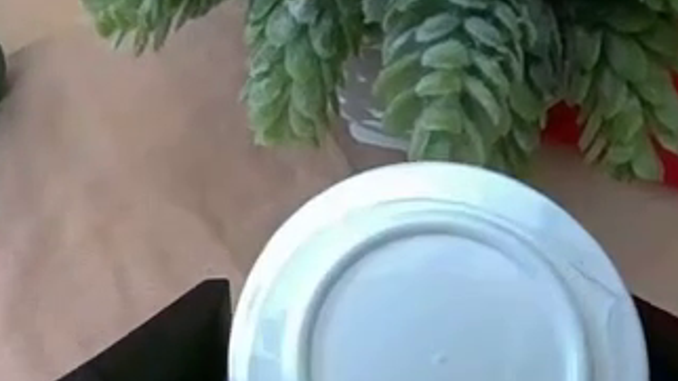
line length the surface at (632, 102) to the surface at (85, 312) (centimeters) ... 14.1
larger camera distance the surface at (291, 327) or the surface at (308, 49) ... surface at (308, 49)
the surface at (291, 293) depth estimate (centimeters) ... 7.1
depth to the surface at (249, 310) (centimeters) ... 7.4
